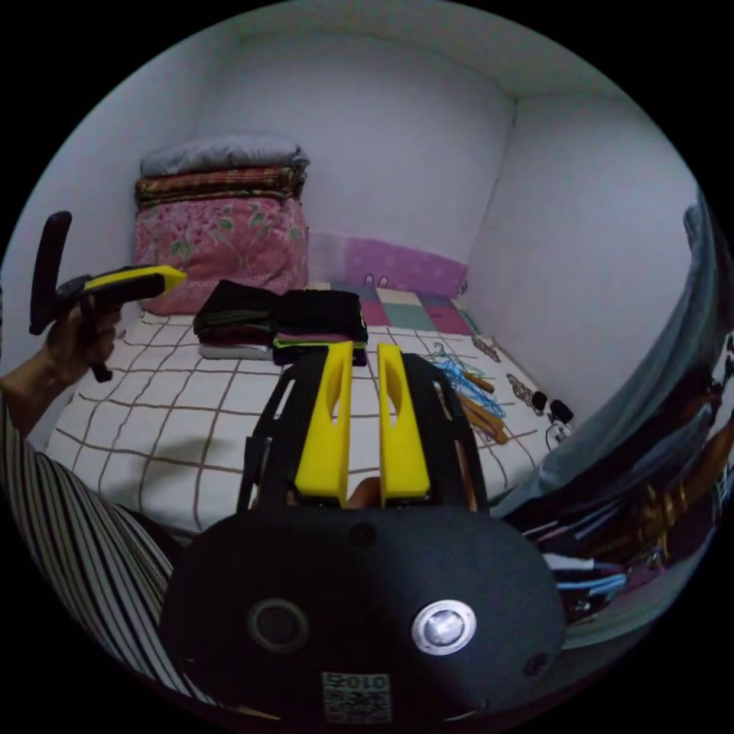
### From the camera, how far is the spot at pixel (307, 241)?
approx. 2.17 m

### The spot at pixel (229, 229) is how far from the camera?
approx. 1.19 m

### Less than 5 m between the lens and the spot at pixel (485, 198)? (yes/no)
yes

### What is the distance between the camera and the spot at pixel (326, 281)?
approx. 2.49 m

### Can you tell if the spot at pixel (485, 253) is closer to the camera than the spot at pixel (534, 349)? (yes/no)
no

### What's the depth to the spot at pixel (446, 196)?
approx. 1.97 m

